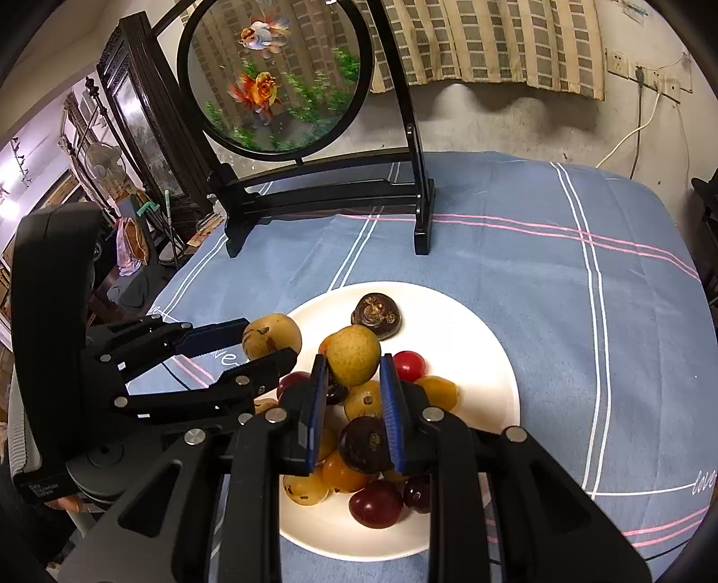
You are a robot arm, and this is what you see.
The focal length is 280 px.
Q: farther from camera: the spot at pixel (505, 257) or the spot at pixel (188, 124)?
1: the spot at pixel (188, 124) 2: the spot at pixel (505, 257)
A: 1
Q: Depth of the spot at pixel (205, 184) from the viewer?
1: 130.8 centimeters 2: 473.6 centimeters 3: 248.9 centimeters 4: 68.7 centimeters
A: 1
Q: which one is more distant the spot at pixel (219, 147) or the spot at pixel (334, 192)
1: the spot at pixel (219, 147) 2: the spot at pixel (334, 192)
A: 1
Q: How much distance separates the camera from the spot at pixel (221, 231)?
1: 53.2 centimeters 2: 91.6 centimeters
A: 1
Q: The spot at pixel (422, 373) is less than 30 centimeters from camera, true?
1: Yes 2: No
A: 1
